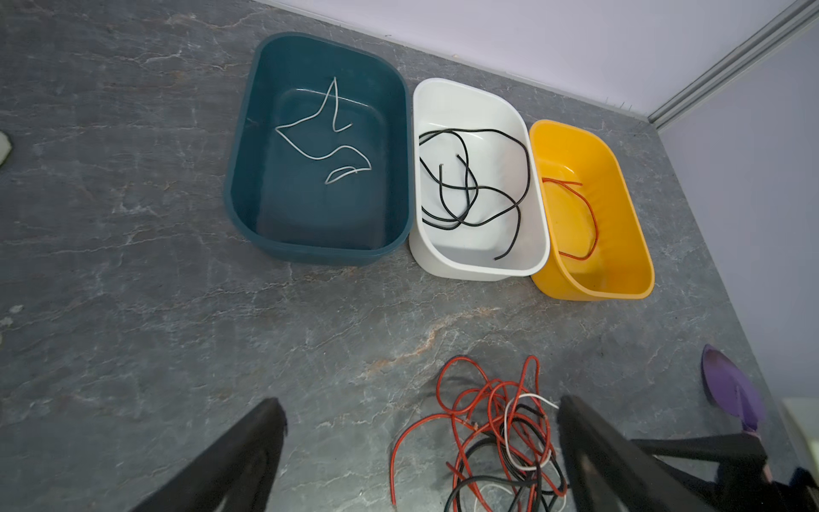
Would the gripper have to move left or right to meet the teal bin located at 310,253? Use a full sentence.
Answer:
The teal bin located at 310,253 is positioned to the gripper's left.
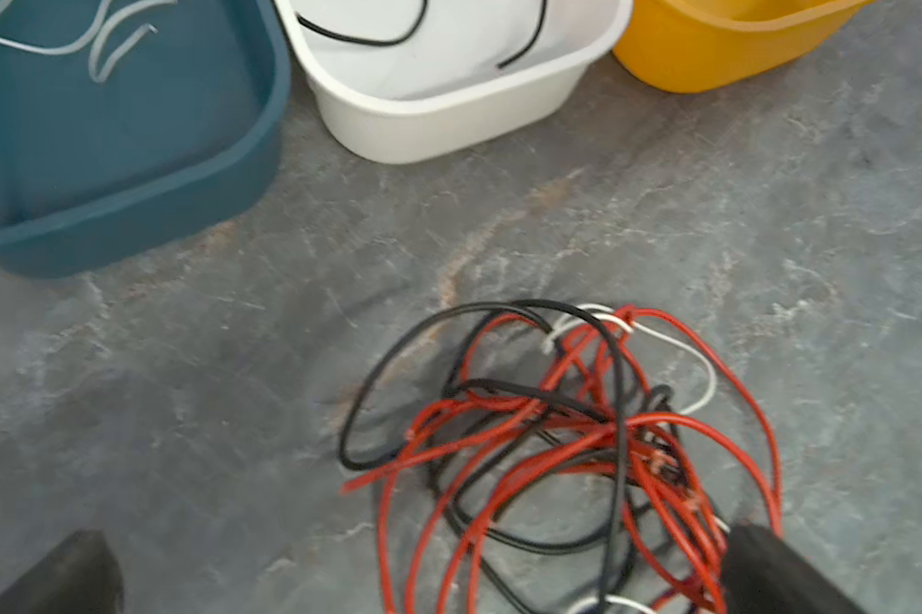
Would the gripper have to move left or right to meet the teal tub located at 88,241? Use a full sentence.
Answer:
The teal tub located at 88,241 is positioned to the gripper's left.
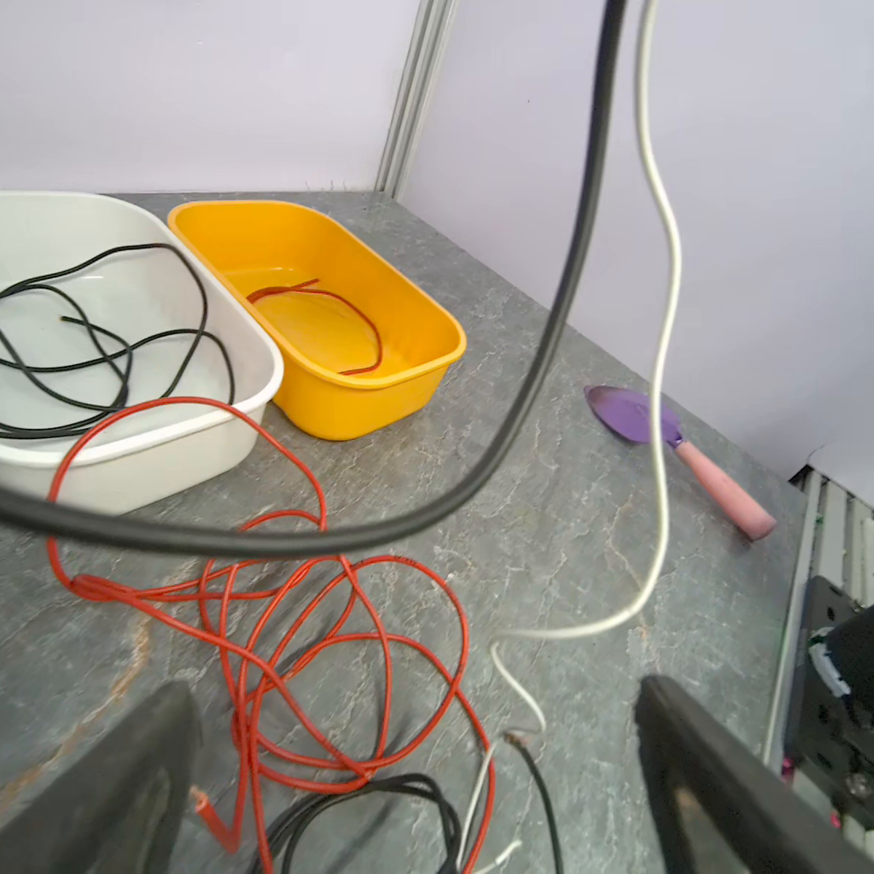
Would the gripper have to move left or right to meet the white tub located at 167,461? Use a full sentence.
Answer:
The white tub located at 167,461 is positioned to the gripper's left.
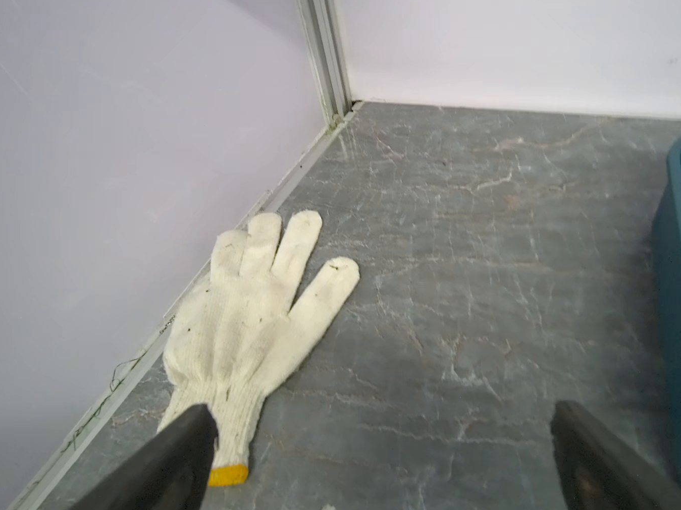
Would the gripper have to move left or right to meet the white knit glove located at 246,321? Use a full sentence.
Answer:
The white knit glove located at 246,321 is positioned to the gripper's left.
